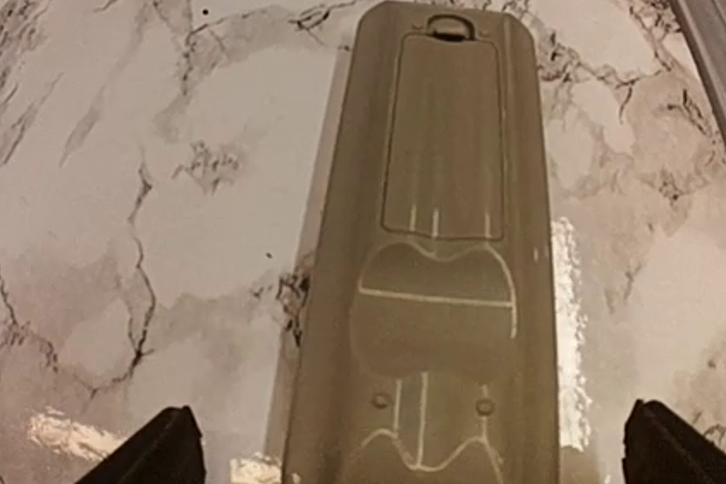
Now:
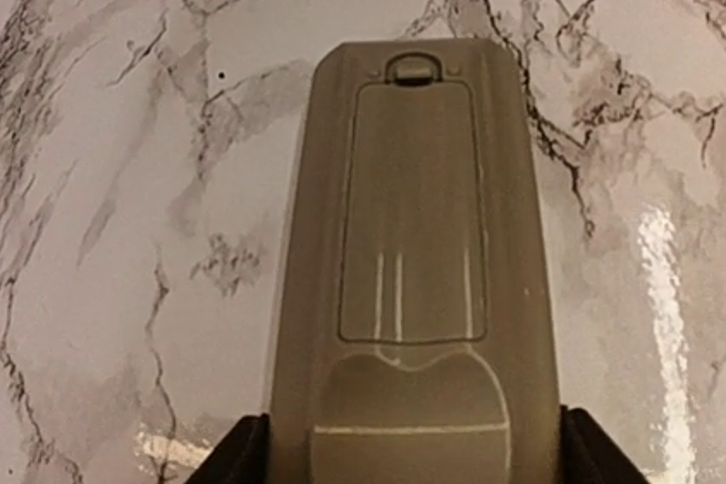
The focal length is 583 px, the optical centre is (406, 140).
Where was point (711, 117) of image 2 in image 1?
[628, 87]
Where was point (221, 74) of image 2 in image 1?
[204, 11]
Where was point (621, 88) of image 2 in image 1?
[555, 56]
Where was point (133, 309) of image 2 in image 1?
[116, 202]
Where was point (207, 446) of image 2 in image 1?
[186, 322]
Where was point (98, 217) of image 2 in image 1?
[83, 123]
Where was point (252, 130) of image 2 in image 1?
[233, 58]
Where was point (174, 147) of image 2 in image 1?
[159, 67]
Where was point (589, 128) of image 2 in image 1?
hidden
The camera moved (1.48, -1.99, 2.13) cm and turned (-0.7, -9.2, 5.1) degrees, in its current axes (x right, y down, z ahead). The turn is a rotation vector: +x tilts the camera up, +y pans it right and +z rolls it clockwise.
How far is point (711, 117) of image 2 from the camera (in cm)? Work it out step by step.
In image 1: (628, 87)
Lens distortion: too large to triangulate
Estimated depth ≈ 13.5 cm
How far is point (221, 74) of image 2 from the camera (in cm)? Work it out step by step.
In image 1: (204, 11)
Lens distortion: too large to triangulate
Estimated depth ≈ 16.5 cm
